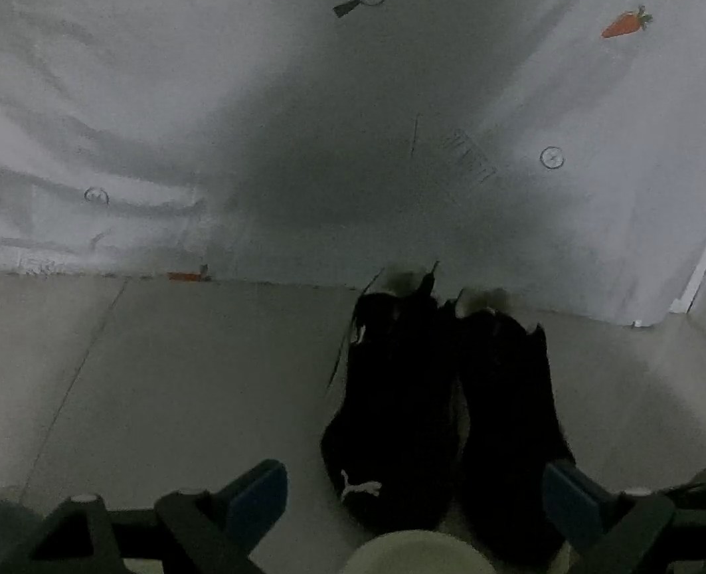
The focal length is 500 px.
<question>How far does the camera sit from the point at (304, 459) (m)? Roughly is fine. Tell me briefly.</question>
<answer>That's 0.33 m.</answer>
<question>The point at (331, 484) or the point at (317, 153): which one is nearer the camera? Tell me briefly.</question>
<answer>The point at (331, 484) is nearer the lens.</answer>
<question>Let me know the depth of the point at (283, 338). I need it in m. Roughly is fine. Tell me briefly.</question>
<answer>I'd say 0.46 m.</answer>
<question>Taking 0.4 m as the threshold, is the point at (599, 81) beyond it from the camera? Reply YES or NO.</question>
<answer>YES</answer>
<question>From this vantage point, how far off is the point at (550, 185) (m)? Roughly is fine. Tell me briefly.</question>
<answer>It's roughly 0.55 m from the lens.</answer>
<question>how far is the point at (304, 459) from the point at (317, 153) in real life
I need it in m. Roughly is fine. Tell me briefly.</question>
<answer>0.31 m</answer>
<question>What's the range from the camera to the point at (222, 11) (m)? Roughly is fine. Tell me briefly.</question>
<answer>The camera is 0.41 m from the point at (222, 11).</answer>
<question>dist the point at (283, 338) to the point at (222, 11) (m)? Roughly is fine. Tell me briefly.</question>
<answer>My estimate is 0.32 m.</answer>
